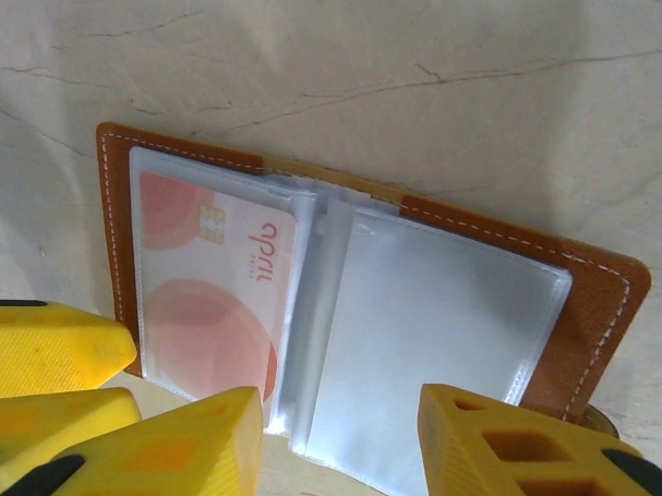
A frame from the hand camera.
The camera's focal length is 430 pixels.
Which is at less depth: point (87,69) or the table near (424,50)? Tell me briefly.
Closer: the table near (424,50)
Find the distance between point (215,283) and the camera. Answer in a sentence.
It's 13.7 cm away.
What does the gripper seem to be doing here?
Reaching toward an open card holder
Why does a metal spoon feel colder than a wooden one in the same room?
Metal conducts heat away from your hand faster than wood does.
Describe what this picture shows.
An open brown card holder with clear plastic sleeves and a pink and white card lies on a pale veined surface, with yellow gripper fingers at the edge of the view.
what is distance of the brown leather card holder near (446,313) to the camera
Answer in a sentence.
It's roughly 11.3 cm from the lens.
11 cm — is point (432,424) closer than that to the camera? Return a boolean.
true
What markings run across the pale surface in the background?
Thin reddish-brown veins
